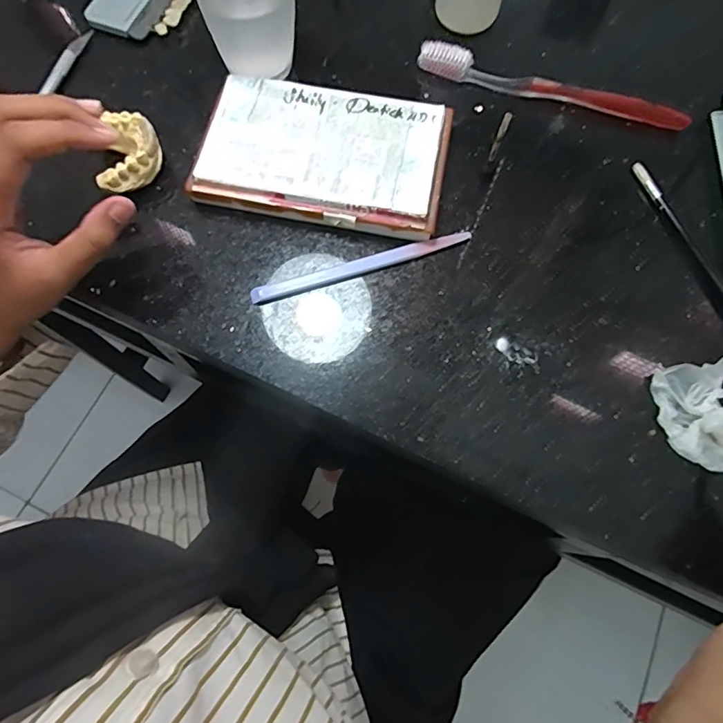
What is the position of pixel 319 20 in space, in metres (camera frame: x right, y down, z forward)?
(-0.051, -0.412, 0.594)

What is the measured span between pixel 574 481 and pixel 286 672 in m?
0.176

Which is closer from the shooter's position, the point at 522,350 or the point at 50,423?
the point at 522,350

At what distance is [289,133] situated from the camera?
310 mm

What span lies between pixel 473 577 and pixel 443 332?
244 millimetres

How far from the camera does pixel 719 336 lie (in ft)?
0.952

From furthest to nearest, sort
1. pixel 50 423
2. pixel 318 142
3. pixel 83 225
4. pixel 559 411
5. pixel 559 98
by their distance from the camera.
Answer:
pixel 50 423
pixel 559 98
pixel 318 142
pixel 559 411
pixel 83 225

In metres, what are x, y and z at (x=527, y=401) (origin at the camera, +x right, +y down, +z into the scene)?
(0.094, 0.023, 0.279)

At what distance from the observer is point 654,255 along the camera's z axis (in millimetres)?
309

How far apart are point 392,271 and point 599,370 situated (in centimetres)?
13.5

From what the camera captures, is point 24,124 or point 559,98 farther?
point 559,98

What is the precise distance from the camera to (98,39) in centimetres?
35.6

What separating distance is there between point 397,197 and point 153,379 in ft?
2.714

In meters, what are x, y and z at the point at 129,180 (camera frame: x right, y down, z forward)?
(-0.144, -0.112, 0.305)

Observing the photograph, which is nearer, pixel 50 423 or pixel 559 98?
pixel 559 98

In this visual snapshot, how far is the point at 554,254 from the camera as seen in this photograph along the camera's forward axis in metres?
0.308

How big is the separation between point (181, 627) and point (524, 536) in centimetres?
29.3

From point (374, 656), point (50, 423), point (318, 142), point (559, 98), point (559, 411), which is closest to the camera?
point (559, 411)

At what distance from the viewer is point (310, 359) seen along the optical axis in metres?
0.286

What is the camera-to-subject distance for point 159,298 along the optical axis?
29.5 cm

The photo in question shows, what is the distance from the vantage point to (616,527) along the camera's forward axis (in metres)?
0.259

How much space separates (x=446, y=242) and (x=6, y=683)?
0.292 meters

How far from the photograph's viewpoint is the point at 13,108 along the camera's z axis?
0.222 meters
